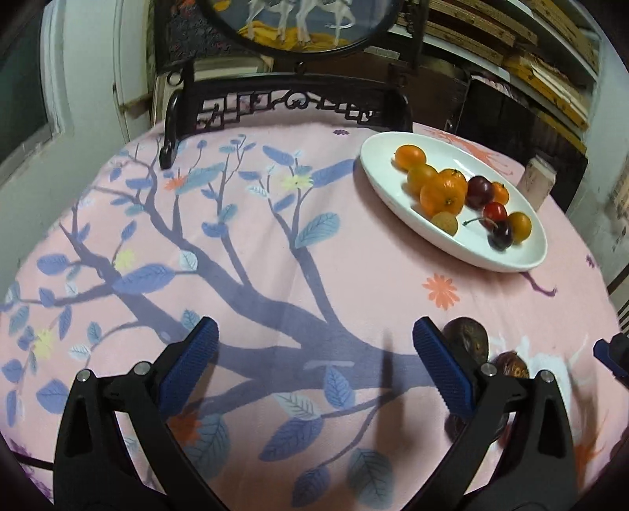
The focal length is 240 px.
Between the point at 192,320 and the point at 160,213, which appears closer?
the point at 192,320

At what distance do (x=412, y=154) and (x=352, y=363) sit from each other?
24.5 centimetres

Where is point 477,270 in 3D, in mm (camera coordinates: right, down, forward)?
(152, 20, 188)

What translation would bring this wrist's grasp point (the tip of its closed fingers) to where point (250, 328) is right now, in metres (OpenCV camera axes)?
(-0.038, 0.013, 0.006)

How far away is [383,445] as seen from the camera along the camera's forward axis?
96mm

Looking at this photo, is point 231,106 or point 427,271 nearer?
point 427,271

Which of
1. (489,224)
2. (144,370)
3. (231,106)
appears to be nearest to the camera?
(144,370)

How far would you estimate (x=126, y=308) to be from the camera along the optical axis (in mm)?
130

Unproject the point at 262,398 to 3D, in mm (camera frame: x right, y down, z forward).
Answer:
(-28, 80, 110)

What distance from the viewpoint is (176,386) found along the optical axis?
0.215ft

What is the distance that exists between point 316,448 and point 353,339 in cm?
7.0

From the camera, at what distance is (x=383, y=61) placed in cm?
78.8

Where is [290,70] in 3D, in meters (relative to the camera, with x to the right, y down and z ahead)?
(-0.105, -0.789, 0.848)

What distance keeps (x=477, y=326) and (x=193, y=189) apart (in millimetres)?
275

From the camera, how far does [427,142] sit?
31.7 centimetres

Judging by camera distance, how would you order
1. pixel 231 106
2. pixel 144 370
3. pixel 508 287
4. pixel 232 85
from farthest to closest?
pixel 231 106, pixel 232 85, pixel 508 287, pixel 144 370

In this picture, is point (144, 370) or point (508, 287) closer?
point (144, 370)

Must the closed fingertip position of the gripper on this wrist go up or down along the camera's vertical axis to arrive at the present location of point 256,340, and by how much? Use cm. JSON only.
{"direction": "down", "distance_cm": 1.9}

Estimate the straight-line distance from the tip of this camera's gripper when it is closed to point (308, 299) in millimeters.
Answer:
24

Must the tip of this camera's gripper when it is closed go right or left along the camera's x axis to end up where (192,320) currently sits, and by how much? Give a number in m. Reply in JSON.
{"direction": "left", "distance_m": 0.078}

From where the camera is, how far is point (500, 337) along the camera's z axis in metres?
0.14

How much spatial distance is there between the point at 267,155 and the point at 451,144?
1.318 ft

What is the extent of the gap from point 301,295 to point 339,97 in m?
0.33

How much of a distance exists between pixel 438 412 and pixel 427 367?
2.15 inches

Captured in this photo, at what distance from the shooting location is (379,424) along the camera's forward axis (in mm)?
104

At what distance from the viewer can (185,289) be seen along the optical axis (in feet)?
0.49

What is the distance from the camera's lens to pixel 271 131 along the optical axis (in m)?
0.33
